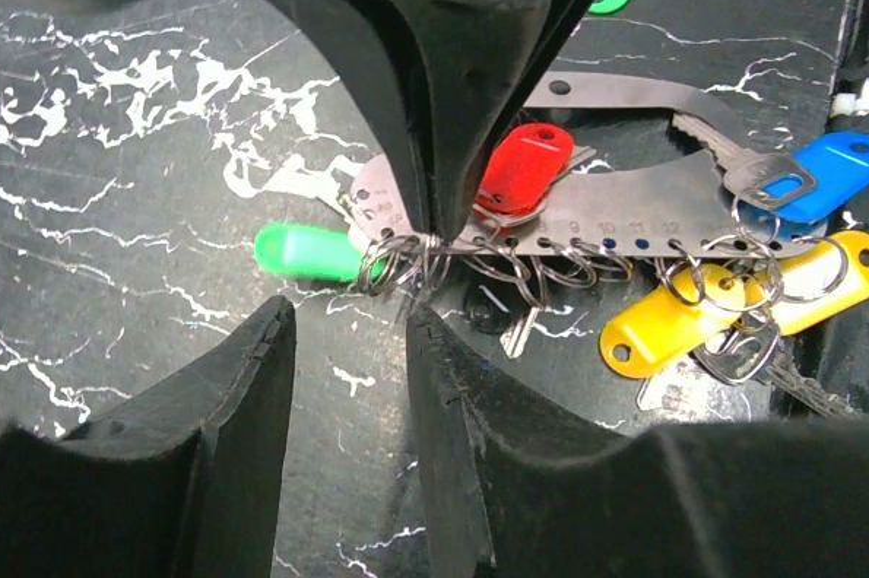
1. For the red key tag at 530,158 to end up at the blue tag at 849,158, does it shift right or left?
right
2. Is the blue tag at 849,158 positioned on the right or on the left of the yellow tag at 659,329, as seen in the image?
right
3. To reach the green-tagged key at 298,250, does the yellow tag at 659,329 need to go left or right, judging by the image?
left
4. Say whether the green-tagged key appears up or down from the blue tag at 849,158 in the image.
down
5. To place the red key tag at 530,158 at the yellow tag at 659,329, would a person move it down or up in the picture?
down
